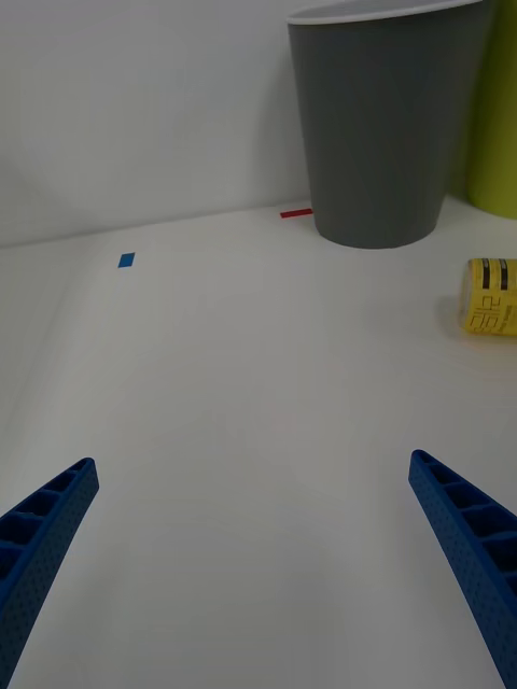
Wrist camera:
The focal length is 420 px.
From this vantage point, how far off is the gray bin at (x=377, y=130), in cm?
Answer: 41.0 cm from the camera.
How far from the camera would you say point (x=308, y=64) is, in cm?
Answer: Maybe 40.1 cm.
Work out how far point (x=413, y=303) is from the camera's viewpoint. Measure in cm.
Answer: Roughly 42.2 cm.
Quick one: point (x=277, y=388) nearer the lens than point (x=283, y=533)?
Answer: No
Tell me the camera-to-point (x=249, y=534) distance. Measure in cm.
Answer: Depth: 25.9 cm.
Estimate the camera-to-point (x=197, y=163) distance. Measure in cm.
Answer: Roughly 59.0 cm from the viewpoint.
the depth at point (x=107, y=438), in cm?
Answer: Around 33.7 cm.
